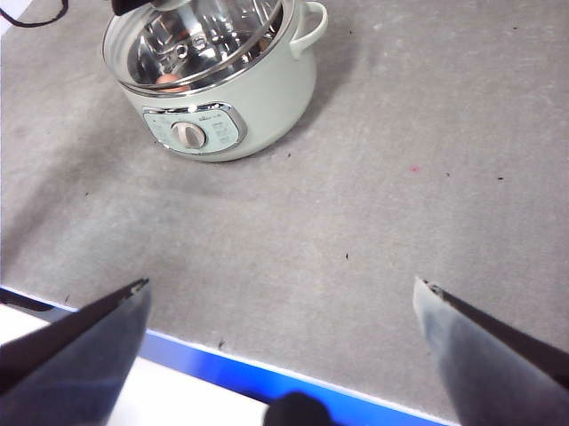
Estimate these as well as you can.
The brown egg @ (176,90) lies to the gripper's left.
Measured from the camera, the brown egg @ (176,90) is 16.8 inches away.
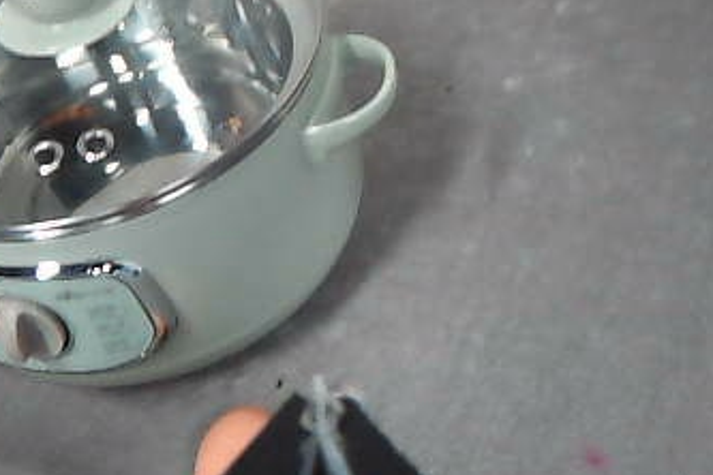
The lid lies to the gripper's left.
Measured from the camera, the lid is 21.2 inches away.
